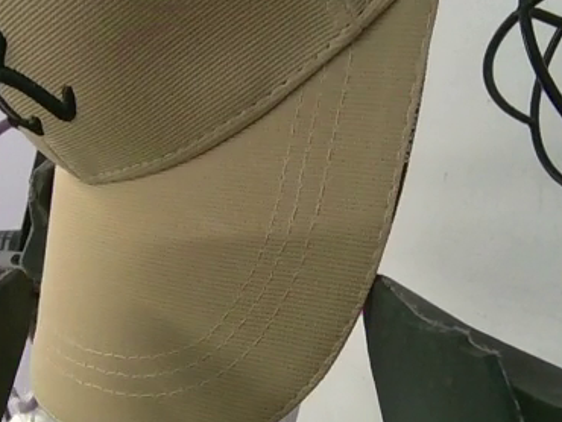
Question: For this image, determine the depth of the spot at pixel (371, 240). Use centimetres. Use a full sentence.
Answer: The range from the camera to the spot at pixel (371, 240) is 12.9 cm.

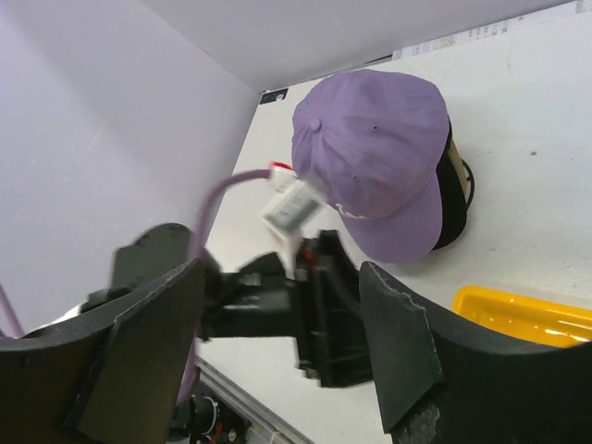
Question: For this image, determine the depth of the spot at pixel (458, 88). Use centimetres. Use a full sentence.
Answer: The range from the camera to the spot at pixel (458, 88) is 59.6 cm.

